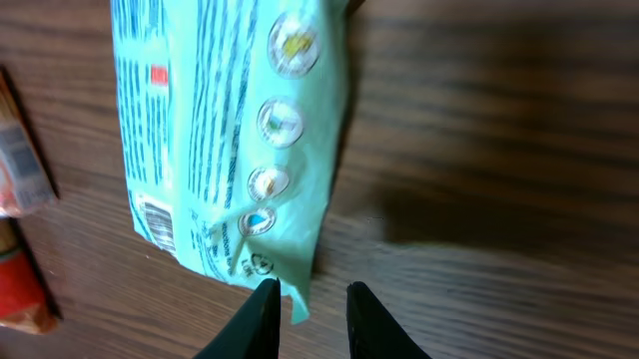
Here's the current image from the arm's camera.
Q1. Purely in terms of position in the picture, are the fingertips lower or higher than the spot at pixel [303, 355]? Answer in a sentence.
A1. In the picture, the fingertips appear higher than the spot at pixel [303, 355].

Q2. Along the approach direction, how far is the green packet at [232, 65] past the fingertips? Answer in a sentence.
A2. Along the gripper's pointing direction, the green packet at [232, 65] lies ahead of the fingertips by 21 mm.

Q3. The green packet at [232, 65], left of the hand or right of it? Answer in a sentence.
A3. The side of the gripper that the green packet at [232, 65] is on is the left.

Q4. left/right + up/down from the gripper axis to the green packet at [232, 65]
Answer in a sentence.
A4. In the gripper's frame, pointing the fingers straight at the green packet at [232, 65] calls for a shift of 23 mm left and 63 mm up.

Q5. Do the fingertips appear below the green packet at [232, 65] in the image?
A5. Yes.

